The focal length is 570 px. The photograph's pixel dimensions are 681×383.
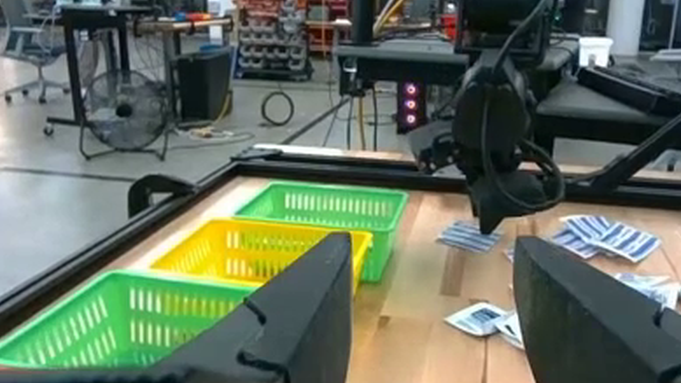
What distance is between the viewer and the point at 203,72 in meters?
4.165

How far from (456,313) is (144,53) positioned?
399.9 cm

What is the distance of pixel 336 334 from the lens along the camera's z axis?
8.6cm

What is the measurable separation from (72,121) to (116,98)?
510 mm

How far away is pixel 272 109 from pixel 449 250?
4.063m

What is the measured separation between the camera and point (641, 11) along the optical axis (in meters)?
4.589

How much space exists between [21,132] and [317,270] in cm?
451.6

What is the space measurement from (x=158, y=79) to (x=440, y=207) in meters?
3.686

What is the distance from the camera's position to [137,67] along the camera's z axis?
13.207 ft

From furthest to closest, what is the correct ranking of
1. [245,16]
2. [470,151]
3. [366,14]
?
[245,16] → [366,14] → [470,151]

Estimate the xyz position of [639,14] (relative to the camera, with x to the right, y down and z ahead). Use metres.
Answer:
(2.597, -1.532, 4.614)

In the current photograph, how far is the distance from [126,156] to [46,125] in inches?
35.03

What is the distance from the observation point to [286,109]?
14.843 ft

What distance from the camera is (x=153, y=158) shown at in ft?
12.275

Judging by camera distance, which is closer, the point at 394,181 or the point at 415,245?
the point at 415,245

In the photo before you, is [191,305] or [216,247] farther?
[216,247]

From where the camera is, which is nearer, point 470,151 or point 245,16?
point 470,151

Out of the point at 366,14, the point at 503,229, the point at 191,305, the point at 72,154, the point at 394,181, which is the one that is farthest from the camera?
the point at 72,154

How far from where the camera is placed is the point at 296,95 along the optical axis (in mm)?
4820

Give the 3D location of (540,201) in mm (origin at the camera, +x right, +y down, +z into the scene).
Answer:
(176, 9, 489)

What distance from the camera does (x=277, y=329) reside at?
69 millimetres

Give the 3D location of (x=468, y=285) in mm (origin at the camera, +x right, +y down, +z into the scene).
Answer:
(116, 85, 511)

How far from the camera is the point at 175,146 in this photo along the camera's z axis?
384.7cm
